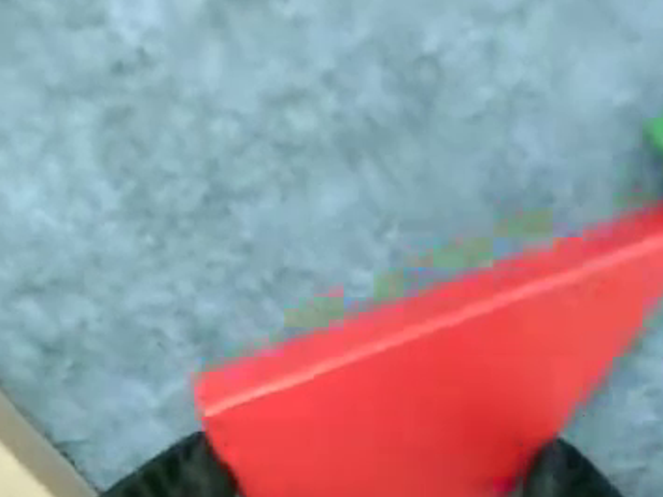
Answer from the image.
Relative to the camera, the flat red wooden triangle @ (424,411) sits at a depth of 0.105 meters.
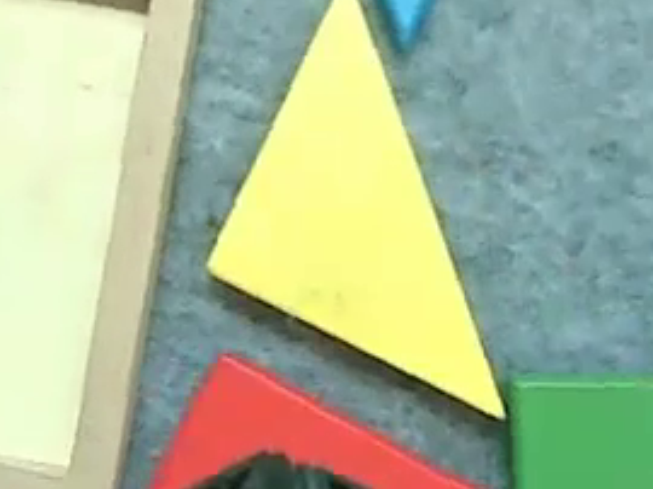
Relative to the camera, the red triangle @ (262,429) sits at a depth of 0.217 meters.
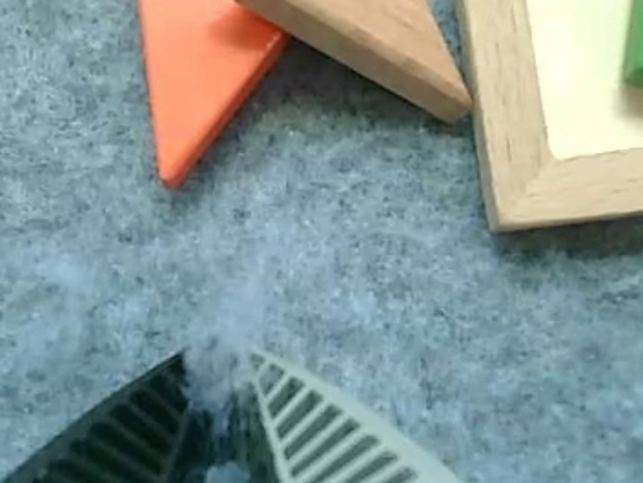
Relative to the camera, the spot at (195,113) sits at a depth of 0.128 meters.
